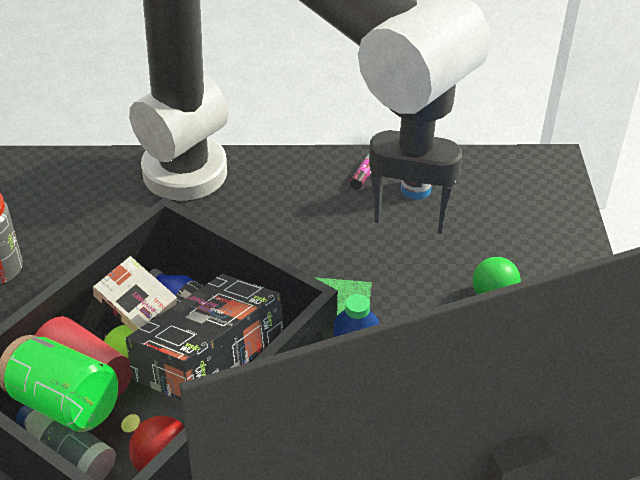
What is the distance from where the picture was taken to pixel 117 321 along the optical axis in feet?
4.672

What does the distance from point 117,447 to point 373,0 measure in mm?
625

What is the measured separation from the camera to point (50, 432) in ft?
4.037

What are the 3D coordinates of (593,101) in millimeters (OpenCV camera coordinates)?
(633, -320, 2366)

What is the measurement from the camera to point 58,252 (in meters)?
1.526

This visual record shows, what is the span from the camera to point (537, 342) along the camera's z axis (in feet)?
2.801

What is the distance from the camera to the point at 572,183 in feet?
5.415

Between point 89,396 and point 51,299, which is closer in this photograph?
point 89,396

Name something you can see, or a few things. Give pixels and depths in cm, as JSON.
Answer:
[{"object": "jar", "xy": [58, 382], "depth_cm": 114.8}]

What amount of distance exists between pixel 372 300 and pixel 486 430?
55.4 cm

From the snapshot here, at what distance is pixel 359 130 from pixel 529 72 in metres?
0.586

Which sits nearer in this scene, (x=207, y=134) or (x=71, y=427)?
(x=71, y=427)

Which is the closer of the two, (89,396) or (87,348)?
(89,396)

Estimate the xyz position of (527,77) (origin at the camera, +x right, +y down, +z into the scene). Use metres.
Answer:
(0.612, -0.479, 3.015)

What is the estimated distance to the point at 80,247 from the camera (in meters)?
1.534

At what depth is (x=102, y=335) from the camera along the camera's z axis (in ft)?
4.610

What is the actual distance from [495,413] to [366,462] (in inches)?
4.90

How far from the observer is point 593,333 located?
0.878 m
